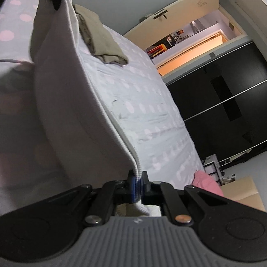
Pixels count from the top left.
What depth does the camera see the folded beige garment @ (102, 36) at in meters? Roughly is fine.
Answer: about 0.7 metres
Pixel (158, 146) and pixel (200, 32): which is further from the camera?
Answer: pixel (200, 32)
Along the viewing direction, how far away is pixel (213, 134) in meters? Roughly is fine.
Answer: about 2.4 metres
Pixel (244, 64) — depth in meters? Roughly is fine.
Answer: about 1.9 metres
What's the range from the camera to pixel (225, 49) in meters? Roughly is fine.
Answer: about 2.0 metres
